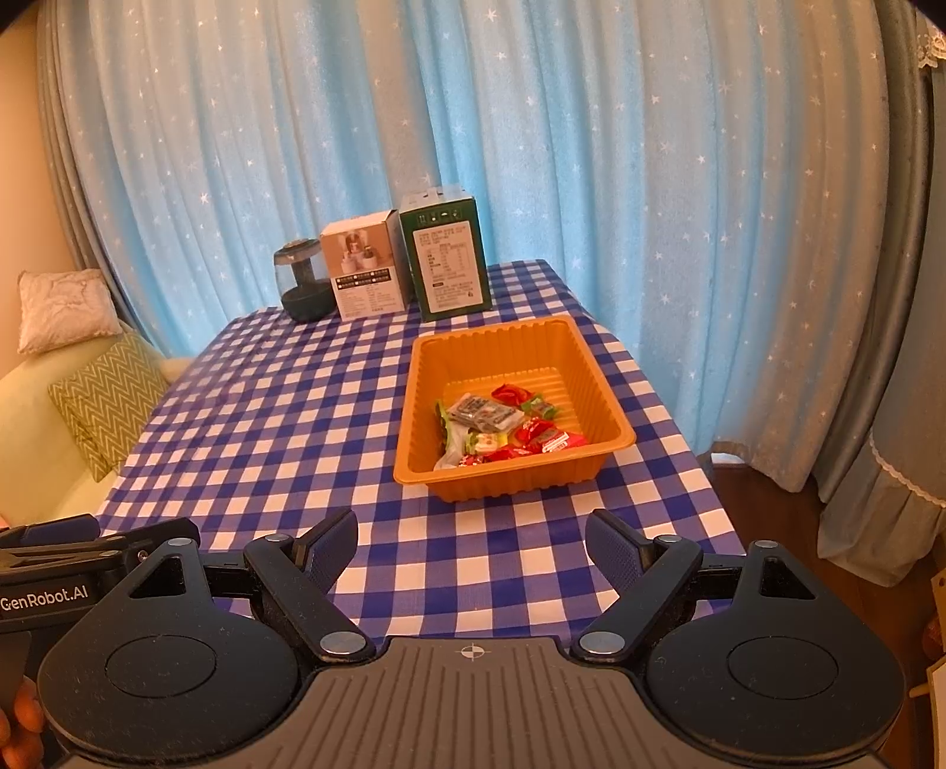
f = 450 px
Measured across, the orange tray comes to 218 millimetres.
